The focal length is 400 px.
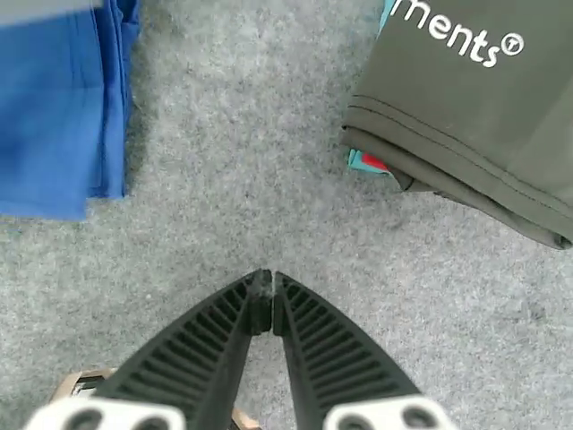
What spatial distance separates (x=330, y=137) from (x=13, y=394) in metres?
0.250

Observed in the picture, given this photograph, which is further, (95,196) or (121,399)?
(95,196)

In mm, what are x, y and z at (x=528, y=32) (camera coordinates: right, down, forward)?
(131, -103, 227)

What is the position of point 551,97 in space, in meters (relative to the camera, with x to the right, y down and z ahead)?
(0.142, -0.066, 0.224)

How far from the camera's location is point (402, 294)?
28.6 cm

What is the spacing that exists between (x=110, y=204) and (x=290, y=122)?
121 mm

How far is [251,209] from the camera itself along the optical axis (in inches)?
10.22

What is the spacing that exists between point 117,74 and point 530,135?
229mm

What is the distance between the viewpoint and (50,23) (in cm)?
21.6

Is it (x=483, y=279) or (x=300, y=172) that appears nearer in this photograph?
(x=300, y=172)

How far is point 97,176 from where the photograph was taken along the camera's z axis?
0.228 meters

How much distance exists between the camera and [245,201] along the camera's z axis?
0.258 m

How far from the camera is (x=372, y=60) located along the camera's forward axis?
22.1cm

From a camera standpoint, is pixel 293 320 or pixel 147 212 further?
pixel 147 212

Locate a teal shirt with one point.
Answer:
(371, 161)

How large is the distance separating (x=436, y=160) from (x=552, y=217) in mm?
71

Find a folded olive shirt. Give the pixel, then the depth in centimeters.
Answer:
(483, 116), 22.2 centimeters

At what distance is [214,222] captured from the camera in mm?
256

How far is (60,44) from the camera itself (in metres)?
0.218
